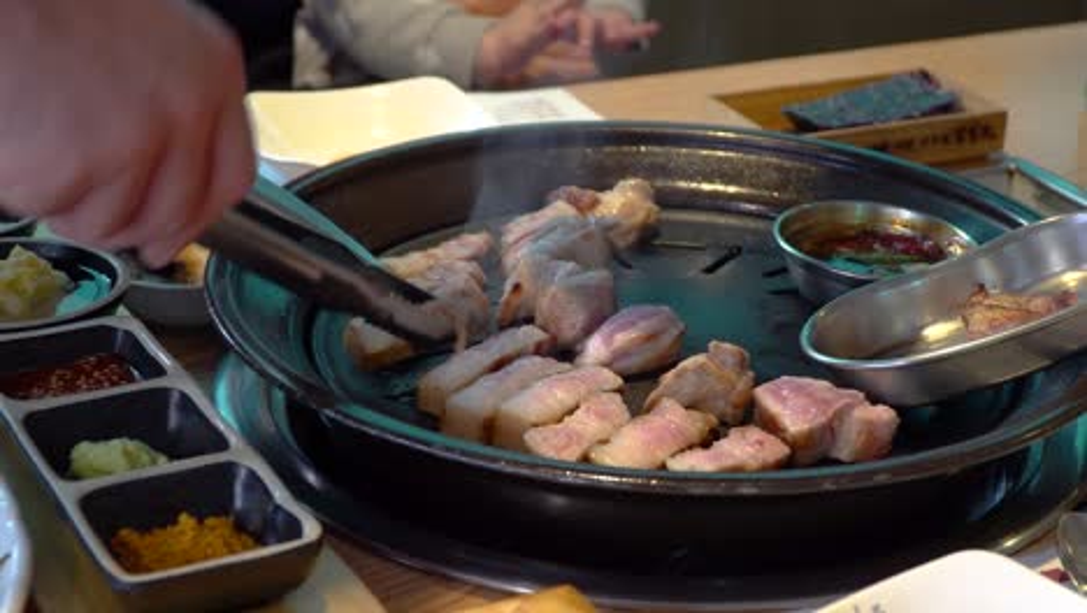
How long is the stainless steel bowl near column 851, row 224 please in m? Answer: about 0.086 metres
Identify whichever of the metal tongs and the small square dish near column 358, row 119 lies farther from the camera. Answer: the small square dish
